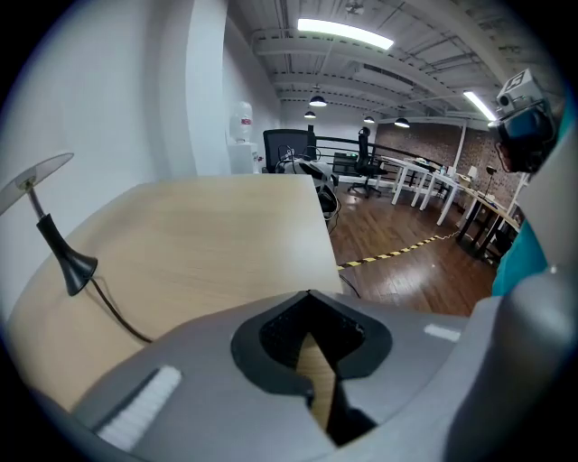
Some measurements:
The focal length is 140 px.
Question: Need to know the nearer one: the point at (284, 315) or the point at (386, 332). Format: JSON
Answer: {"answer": "point at (386, 332)"}

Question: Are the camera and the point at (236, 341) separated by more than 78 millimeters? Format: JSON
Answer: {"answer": false}

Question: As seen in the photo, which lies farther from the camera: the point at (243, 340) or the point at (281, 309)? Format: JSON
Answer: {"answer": "point at (281, 309)"}

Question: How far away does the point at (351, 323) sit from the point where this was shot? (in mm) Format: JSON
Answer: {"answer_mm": 62}

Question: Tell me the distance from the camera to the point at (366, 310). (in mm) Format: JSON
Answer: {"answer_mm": 69}

